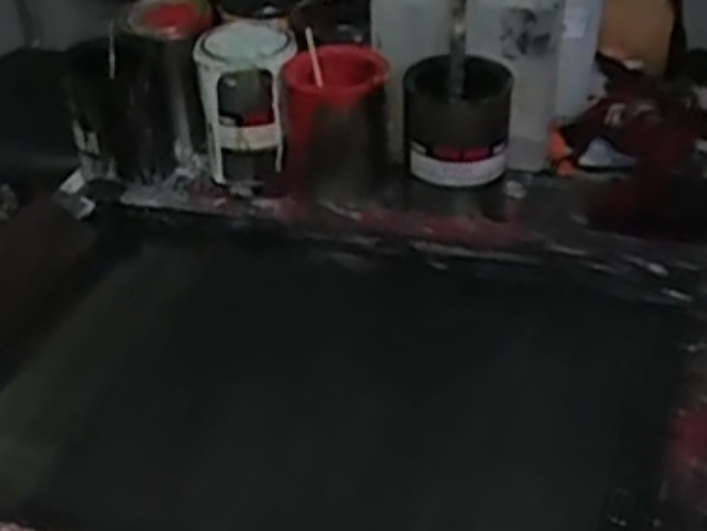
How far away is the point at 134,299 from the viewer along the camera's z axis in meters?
0.983

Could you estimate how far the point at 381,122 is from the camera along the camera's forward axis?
3.315 feet

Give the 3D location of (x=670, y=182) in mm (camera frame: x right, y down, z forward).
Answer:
(322, -84, 1081)

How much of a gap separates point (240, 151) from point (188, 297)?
19.5 cm

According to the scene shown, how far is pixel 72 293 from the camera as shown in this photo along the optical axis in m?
0.959

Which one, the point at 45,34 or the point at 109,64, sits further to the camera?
the point at 45,34

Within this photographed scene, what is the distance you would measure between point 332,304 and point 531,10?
34.5cm

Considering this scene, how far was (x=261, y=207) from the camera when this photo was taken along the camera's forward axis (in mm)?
1007

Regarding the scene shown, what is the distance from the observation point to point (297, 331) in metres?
0.955

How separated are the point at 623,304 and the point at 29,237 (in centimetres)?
52.6

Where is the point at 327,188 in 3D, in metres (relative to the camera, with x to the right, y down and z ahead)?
(-0.028, -0.080, 1.093)

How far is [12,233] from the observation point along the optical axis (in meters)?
0.929

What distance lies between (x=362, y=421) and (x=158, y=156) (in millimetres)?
368

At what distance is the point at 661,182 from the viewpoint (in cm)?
108.2

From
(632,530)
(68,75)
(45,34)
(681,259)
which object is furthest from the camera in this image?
(45,34)

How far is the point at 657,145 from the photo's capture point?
112.0cm

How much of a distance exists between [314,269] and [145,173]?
0.232m

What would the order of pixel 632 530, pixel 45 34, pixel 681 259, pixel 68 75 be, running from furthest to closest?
pixel 45 34 → pixel 68 75 → pixel 681 259 → pixel 632 530

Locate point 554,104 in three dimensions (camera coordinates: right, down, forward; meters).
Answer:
(0.210, -0.169, 1.111)

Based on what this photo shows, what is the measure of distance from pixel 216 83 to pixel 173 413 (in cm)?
33.8

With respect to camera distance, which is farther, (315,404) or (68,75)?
(68,75)

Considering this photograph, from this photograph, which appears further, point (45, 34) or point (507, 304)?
point (45, 34)

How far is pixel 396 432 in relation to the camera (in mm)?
890
